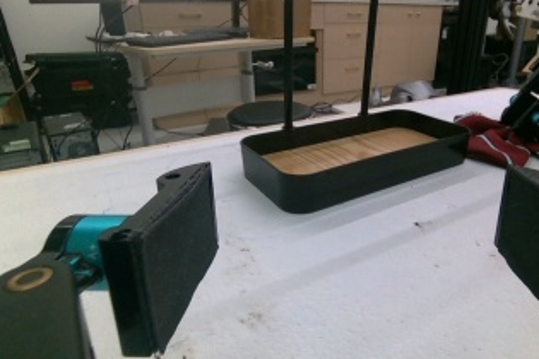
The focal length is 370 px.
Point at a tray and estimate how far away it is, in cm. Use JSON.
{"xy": [329, 176], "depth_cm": 26.1}
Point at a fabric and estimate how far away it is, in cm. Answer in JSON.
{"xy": [497, 147], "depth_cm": 36.1}
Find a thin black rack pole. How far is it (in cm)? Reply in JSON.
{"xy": [367, 93], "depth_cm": 38.3}
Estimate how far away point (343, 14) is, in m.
2.843
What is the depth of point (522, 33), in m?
3.248
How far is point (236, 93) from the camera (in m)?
2.017
